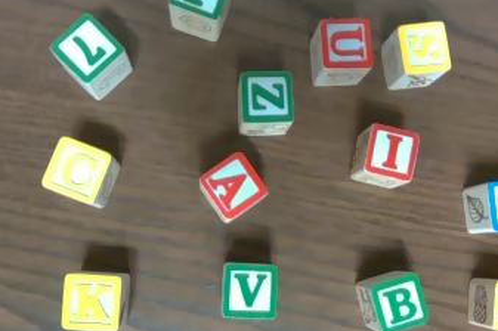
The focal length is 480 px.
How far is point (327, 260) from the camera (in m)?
0.305
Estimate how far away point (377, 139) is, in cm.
28.1
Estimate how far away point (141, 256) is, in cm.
29.3
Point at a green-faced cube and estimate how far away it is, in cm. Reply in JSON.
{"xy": [266, 93], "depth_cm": 27.5}
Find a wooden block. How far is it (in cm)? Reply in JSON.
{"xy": [89, 52], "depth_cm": 26.4}
